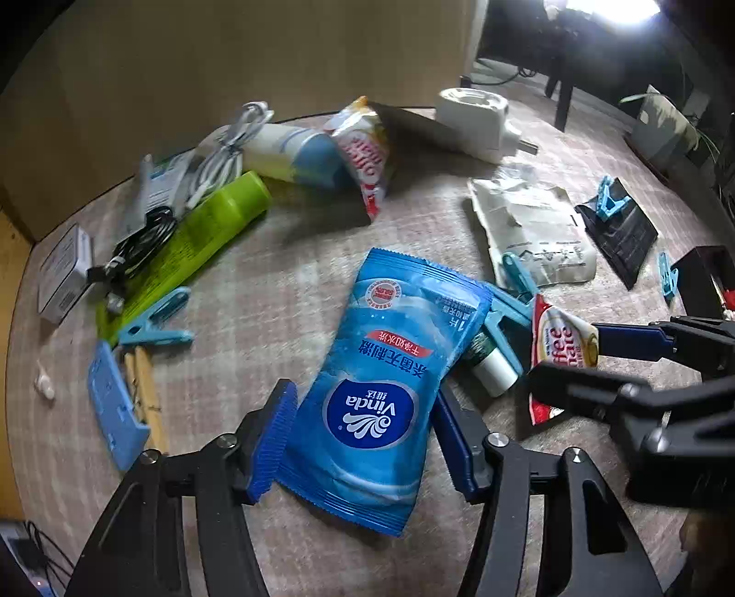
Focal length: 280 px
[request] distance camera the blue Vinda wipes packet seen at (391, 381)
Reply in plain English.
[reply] About 11.6 cm from the camera.
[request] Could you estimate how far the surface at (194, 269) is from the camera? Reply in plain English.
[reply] That's 16.0 cm.
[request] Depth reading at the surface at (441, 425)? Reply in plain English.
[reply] Depth: 9.8 cm.
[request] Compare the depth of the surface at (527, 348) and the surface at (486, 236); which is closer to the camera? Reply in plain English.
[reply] The surface at (527, 348) is in front.
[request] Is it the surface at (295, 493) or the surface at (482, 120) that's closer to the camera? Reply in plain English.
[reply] That would be the surface at (295, 493).
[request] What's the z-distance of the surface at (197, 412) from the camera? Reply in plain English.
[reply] About 13.2 cm.
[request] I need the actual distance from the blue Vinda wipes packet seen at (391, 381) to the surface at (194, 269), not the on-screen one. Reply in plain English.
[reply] Around 14.3 cm.
